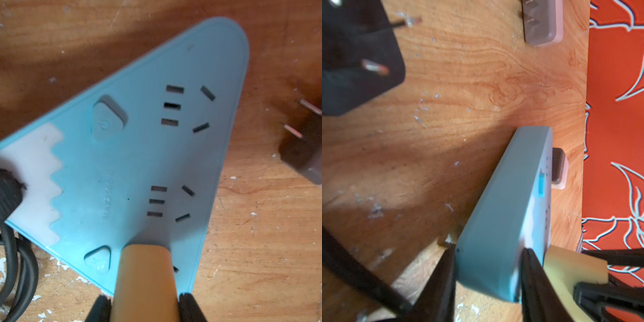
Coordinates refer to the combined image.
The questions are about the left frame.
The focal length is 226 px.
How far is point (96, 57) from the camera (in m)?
0.12
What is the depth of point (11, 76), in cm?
13.3
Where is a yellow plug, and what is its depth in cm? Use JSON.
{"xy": [144, 271], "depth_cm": 9.4}
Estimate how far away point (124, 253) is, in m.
0.11
